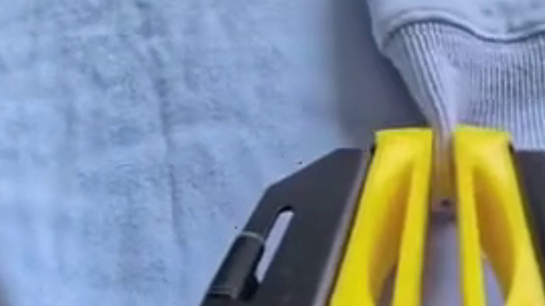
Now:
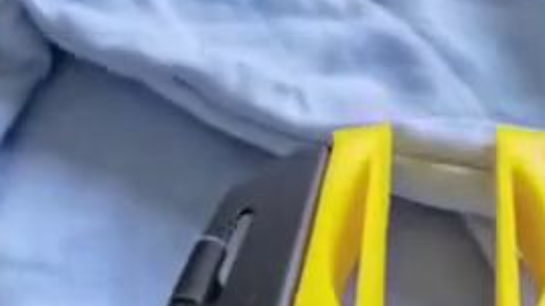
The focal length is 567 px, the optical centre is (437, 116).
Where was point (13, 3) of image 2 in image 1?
moved
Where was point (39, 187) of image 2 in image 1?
out of view
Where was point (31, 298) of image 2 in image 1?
out of view
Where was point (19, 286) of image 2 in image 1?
out of view
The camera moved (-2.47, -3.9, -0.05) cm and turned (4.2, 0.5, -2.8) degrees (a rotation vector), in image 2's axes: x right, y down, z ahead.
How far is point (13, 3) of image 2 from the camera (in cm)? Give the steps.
Same point in image 1: it moved, so can't triangulate
Estimated depth: about 20.8 cm
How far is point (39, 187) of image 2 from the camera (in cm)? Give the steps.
Same point in image 1: out of view, so can't triangulate
Estimated depth: about 19.6 cm
